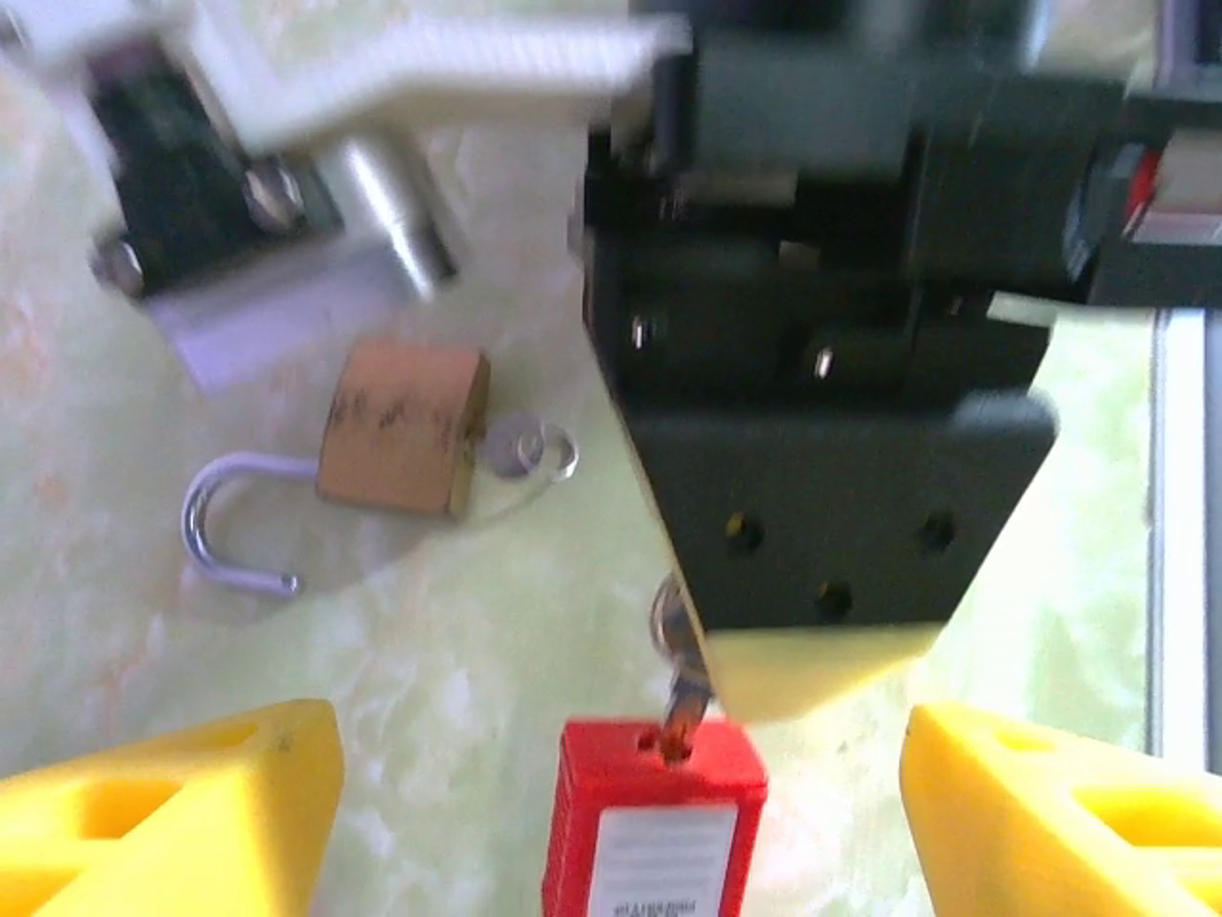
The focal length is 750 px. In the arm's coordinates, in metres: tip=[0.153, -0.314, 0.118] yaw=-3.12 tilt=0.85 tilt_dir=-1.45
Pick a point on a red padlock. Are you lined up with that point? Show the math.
Red padlock: pixel (650, 822)
Spot straight below the gripper: (656, 701)
Offset right in the picture ≈ 0.000 m
Offset up in the picture ≈ -0.021 m
Picture right, in the arm's axes = (cos(yaw), sin(yaw)) = (cos(-3.12), sin(-3.12)) = (-1.000, -0.022)
Picture up, in the arm's axes = (-sin(yaw), cos(yaw)) = (0.022, -1.000)
Move = offset right × picture right + offset up × picture up = 0.000 × (-1.000, -0.022) + (-0.021) × (0.022, -1.000) = (0.000, 0.021) m
Goal = tip + move = (0.153, -0.314) + (0.000, 0.021) = (0.153, -0.293) m
Length of the move = √(0.000² + 0.021²) = 0.021 m
Lined up (within 0.02 m)? 0.021 ≥ 0.02, so no
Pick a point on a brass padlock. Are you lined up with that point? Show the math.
Brass padlock: pixel (401, 425)
Spot straight below the gripper: (656, 701)
Offset right in the picture ≈ -0.070 m
Offset up in the picture ≈ 0.072 m
Picture right, in the arm's axes = (cos(yaw), sin(yaw)) = (cos(-3.12), sin(-3.12)) = (-1.000, -0.022)
Picture up, in the arm's axes = (-sin(yaw), cos(yaw)) = (0.022, -1.000)
Move = offset right × picture right + offset up × picture up = -0.070 × (-1.000, -0.022) + 0.072 × (0.022, -1.000) = (0.072, -0.070) m
Goal = tip + move = (0.153, -0.314) + (0.072, -0.070) = (0.225, -0.384) m
Length of the move = √(0.072² + (-0.070)²) = 0.100 m
Lined up (within 0.02 m)? 0.100 ≥ 0.02, so no
